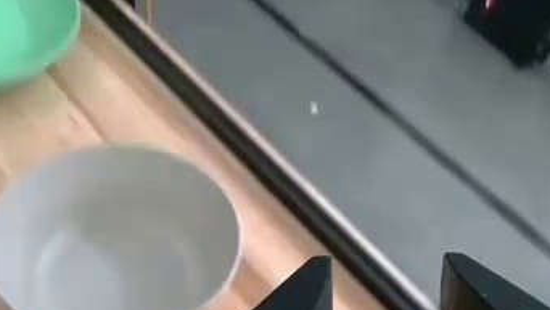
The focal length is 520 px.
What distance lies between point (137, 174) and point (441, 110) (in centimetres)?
206.7

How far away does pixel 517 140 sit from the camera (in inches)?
88.94

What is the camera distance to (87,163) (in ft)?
1.399

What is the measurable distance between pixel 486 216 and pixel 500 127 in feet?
1.924

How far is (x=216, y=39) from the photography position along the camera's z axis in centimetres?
234.3

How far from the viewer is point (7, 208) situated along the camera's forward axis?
0.377 m

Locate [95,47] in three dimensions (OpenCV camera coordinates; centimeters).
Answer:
(-19.7, -11.9, 61.5)

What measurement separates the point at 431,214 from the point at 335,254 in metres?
1.463

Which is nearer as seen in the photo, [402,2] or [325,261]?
[325,261]

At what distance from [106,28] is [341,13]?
7.337ft

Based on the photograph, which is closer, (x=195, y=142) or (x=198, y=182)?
(x=198, y=182)

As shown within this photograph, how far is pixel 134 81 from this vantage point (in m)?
0.589

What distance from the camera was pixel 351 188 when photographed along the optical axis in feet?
6.095

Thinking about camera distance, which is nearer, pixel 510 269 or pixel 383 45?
pixel 510 269

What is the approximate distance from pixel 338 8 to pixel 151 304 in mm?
2536

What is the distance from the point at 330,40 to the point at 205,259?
220.3cm

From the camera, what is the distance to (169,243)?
0.449 metres

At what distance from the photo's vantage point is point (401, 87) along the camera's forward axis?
2.369m

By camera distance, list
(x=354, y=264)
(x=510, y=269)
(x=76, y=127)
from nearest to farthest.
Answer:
(x=354, y=264)
(x=76, y=127)
(x=510, y=269)

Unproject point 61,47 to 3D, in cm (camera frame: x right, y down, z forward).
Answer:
(-20.8, -10.6, 55.1)

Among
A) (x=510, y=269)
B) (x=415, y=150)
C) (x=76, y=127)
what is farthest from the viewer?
(x=415, y=150)

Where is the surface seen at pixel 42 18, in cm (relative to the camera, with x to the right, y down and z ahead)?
(-24.7, -14.6, 60.2)

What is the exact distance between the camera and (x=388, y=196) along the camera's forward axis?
1.868 meters
